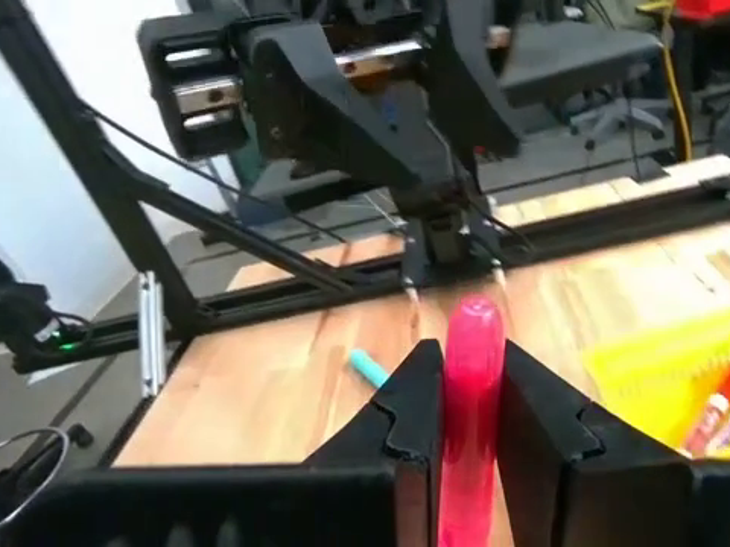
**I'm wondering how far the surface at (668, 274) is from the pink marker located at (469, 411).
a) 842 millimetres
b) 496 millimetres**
b

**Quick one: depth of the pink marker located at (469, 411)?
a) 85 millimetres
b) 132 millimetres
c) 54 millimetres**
a

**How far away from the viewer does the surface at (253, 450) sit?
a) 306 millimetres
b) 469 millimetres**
b

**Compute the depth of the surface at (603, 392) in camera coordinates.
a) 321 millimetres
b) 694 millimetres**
a

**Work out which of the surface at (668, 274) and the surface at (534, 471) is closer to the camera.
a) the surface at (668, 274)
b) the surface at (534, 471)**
b

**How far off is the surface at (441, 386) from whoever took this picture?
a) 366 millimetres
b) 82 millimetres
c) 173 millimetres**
b

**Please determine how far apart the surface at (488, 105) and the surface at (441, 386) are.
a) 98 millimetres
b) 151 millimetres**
b

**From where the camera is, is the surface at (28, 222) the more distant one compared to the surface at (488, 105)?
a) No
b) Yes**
b

